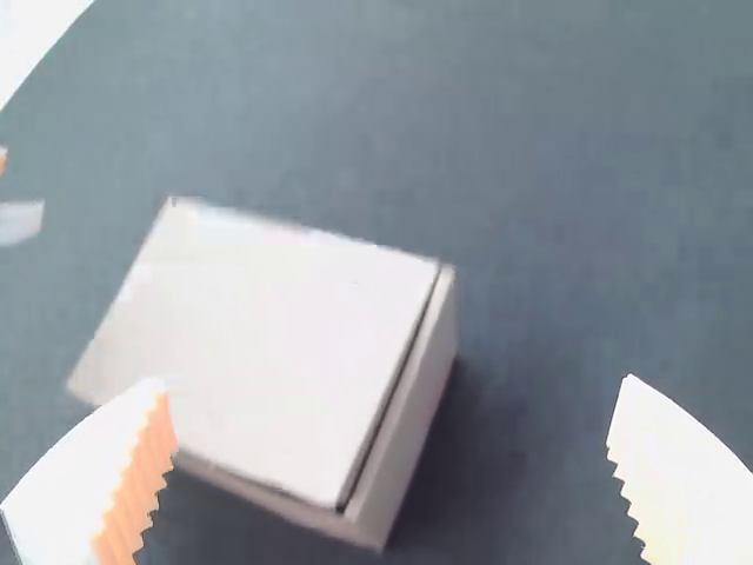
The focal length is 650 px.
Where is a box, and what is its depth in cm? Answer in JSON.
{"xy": [301, 344], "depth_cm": 30.9}
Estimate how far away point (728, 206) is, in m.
0.418
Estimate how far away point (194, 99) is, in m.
0.545
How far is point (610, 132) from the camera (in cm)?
46.3
